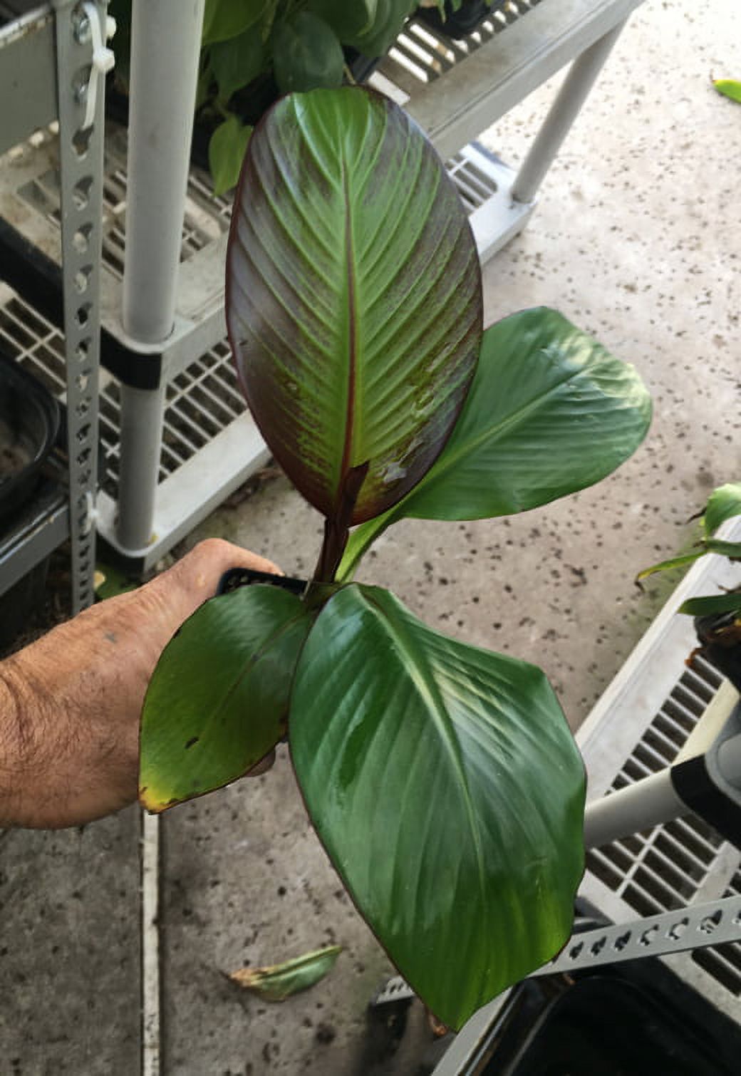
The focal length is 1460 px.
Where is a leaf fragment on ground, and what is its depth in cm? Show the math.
Position in the image: (288, 974)
Edges: (239, 985), (341, 951)
Apparent size = √((341 - 239)² + (985 - 951)²) = 108 px
Physical size ≈ 8.5 cm
Depth = focal length · physical size / apparent size = 1460 · 8.5 / 108 = 114.9 cm
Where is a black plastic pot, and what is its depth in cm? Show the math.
Position in the image: (258, 577)
Edges: (219, 579), (308, 583)
Apparent size = √((308 - 219)² + (583 - 579)²) = 89 px
Physical size ≈ 4.7 cm
Depth = focal length · physical size / apparent size = 1460 · 4.7 / 89 = 77.1 cm
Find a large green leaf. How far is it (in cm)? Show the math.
Position in the image: (438, 795)
Edges: (354, 586), (512, 979)
Apparent size = √((512 - 354)² + (979 - 586)²) = 424 px
Physical size ≈ 17.5 cm
Depth = focal length · physical size / apparent size = 1460 · 17.5 / 424 = 60.3 cm
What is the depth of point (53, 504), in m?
0.974
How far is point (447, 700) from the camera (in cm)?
62.6
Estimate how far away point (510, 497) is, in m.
0.712
